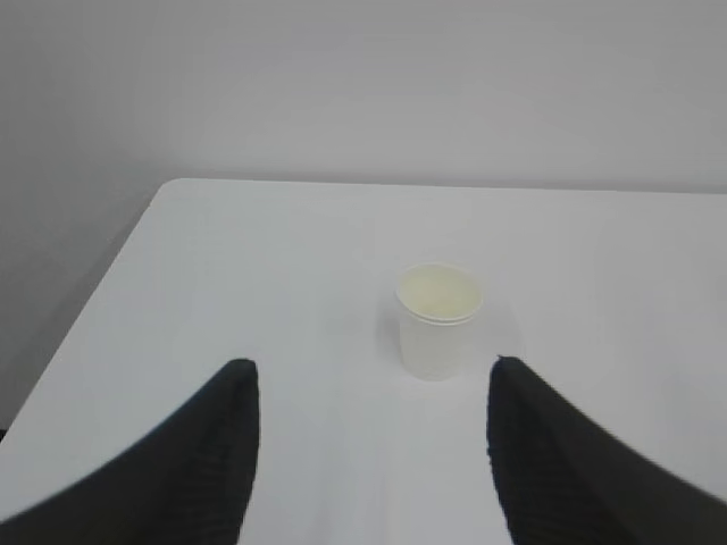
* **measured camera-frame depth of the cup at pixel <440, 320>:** 44 cm.
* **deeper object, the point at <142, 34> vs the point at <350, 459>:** The point at <142, 34>.
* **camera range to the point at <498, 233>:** 67 cm.
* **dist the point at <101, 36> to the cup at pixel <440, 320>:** 53 cm.
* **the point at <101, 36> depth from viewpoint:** 66 cm.
